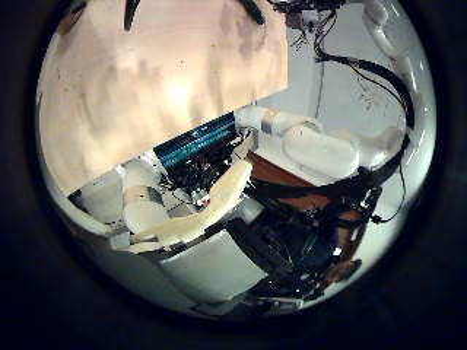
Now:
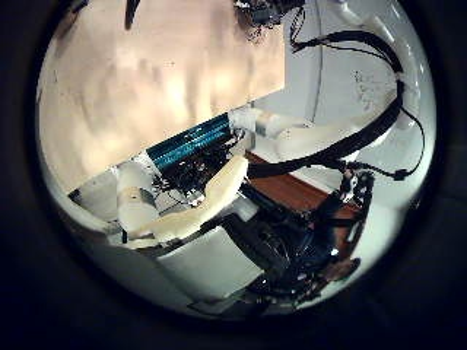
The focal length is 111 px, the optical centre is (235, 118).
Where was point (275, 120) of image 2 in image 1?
[280, 118]
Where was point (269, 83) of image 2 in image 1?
[272, 84]
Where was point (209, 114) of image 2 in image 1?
[216, 112]
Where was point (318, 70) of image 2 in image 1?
[320, 70]
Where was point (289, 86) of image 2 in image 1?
[292, 86]
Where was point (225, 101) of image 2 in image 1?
[231, 100]
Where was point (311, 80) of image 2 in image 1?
[313, 80]
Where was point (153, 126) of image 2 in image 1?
[162, 123]
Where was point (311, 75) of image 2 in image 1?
[313, 74]
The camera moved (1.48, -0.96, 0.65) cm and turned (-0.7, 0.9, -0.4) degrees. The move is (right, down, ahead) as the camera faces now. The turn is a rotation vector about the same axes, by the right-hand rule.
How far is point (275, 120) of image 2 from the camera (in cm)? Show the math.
In image 1: (280, 118)
Lens distortion: small
Corrected for the turn = (280, 118) rotated by (0.7, -0.9, 0.4) degrees = (278, 117)
Shift in x = 278 - 275 = 3 px, too small to triangulate
Depth ≈ 35.6 cm
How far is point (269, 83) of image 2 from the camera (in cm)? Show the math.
In image 1: (272, 84)
Lens distortion: small
Corrected for the turn = (272, 84) rotated by (0.7, -0.9, 0.4) degrees = (270, 83)
Shift in x = 270 - 269 = 1 px, too small to triangulate
Depth ≈ 53.2 cm
